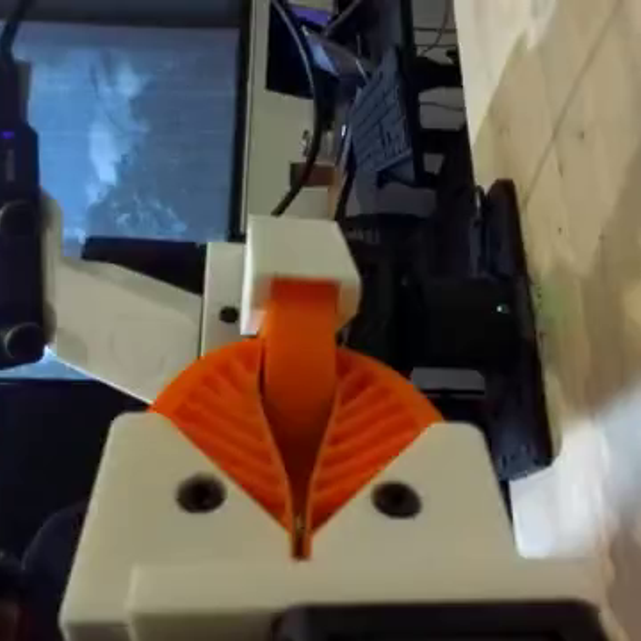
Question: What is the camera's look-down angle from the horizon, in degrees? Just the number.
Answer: 6

